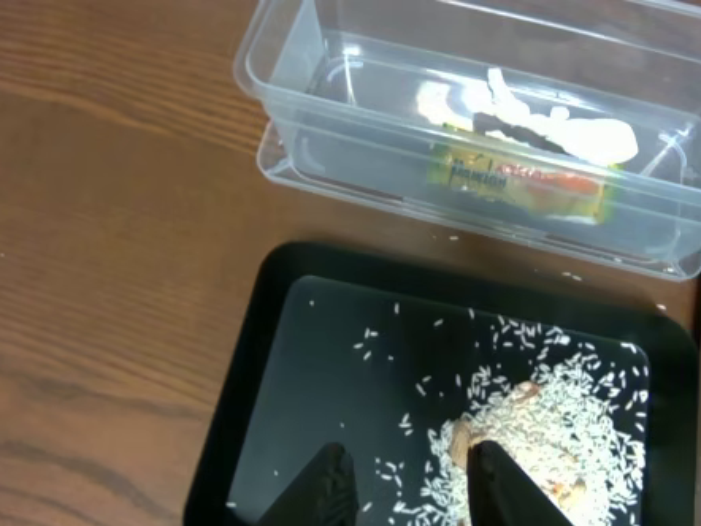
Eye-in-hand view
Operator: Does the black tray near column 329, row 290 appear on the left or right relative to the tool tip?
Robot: left
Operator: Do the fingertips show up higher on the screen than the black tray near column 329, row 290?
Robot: no
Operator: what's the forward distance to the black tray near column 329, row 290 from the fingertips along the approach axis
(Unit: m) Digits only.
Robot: 0.242
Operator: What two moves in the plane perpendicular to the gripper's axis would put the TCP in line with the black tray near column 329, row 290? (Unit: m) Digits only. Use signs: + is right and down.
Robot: -0.051, 0.085
